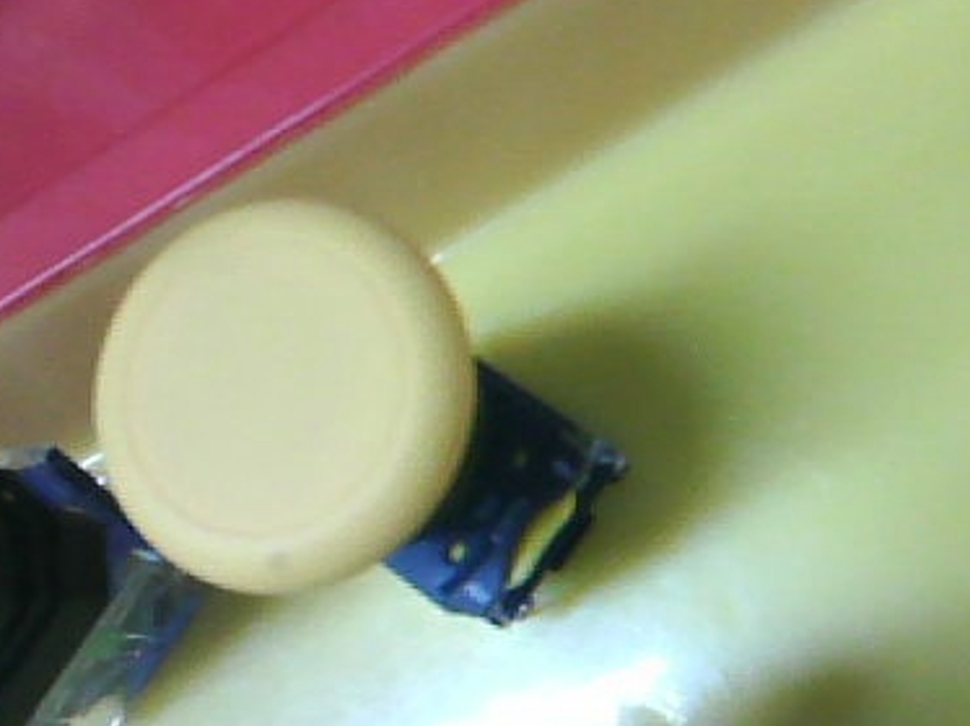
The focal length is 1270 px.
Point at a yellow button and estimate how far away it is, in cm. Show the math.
Pixel: (286, 369)
Opposite edges: (236, 212), (332, 578)
Apparent span = sqrt((332 - 236)**2 + (578 - 212)**2) = 378 px
Physical span ~ 3.7 cm
Depth = focal length * physical span / apparent span = 1270 * 3.7 / 378 = 12.4 cm
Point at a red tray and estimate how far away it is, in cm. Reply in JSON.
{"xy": [45, 105], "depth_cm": 22.2}
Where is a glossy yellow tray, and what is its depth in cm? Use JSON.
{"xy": [960, 257], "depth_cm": 18.6}
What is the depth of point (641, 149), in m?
0.199
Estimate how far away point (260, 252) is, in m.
0.123
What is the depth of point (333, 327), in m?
0.121
